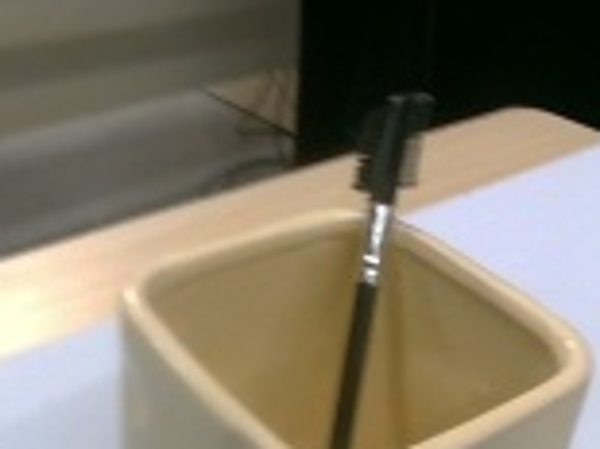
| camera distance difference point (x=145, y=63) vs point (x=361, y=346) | 1438 mm |
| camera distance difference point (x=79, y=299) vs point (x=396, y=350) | 168 mm |
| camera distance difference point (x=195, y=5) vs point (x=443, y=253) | 1465 mm |
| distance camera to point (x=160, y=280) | 188 mm |
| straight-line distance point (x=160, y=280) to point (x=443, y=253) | 69 mm |
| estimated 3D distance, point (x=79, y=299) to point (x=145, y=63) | 1317 mm |
